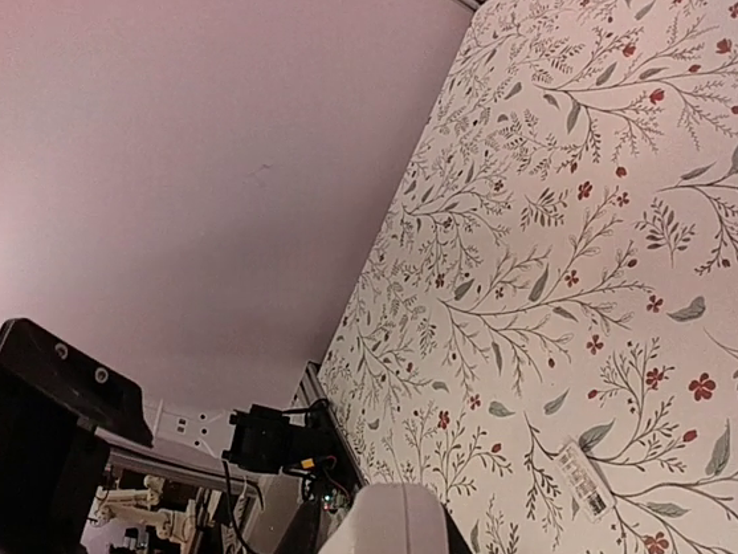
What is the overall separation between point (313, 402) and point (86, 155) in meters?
0.547

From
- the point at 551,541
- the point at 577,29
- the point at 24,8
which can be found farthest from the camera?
the point at 24,8

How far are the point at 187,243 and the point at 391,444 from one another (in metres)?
0.447

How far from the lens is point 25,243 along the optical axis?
58.8cm

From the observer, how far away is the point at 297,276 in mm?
761

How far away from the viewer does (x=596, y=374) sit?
0.285 m

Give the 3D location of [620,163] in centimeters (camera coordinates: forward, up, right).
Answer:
(32.0, 9.3, 20.3)

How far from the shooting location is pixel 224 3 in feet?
1.965

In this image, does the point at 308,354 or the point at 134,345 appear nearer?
the point at 134,345

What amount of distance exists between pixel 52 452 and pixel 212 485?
2.433 ft

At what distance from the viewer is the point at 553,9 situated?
46.7 cm

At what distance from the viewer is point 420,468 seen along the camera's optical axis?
1.387 feet

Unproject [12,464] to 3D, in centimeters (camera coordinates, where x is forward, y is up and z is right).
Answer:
(13.2, -7.4, -14.4)

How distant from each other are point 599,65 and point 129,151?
0.644 meters

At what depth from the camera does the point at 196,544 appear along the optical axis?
1.192 metres

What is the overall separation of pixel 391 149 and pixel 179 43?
394 mm

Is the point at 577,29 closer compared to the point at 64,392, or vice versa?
the point at 64,392

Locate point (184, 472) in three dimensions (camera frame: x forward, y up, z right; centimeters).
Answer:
(76.3, -37.3, -35.4)

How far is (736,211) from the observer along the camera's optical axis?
0.218 meters

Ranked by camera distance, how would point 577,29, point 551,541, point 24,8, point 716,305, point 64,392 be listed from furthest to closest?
point 24,8 > point 577,29 > point 551,541 > point 716,305 > point 64,392

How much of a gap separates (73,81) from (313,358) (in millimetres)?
630

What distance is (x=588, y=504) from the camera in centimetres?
24.5

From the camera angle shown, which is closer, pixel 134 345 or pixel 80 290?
pixel 80 290
